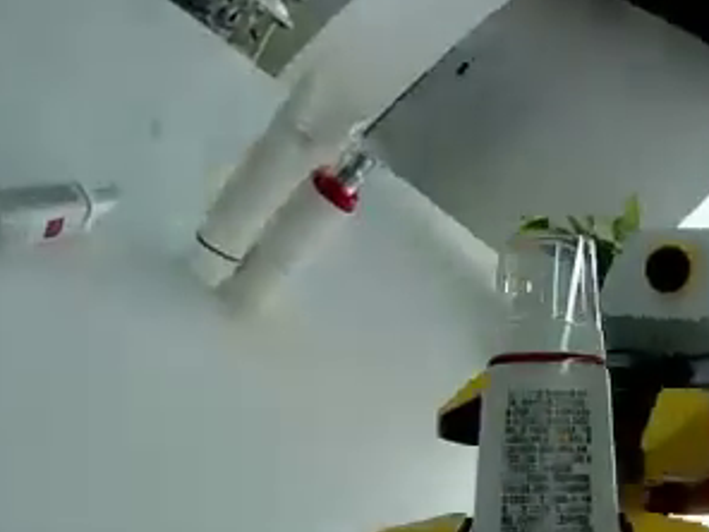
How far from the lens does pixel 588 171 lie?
2.527 meters

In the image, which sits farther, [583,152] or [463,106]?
[463,106]

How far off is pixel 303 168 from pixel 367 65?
2.599m

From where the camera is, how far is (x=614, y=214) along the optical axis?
2353mm

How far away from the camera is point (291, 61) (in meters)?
2.595

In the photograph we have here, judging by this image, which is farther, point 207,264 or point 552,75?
point 552,75

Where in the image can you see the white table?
(32,446)

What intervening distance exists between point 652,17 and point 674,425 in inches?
135.03

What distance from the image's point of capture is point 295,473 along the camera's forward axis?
0.313 metres

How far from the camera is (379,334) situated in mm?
563

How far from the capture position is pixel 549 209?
8.572 feet

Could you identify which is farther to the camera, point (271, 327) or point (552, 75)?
point (552, 75)

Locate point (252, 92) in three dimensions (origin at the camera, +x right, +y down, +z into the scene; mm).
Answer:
(-207, -314, 900)

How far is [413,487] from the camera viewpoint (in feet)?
1.257

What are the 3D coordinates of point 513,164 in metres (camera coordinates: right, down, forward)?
(0.923, -0.612, 2.857)

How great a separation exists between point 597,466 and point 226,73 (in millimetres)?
916

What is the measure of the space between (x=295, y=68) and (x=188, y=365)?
2.579m

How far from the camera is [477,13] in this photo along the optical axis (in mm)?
2661
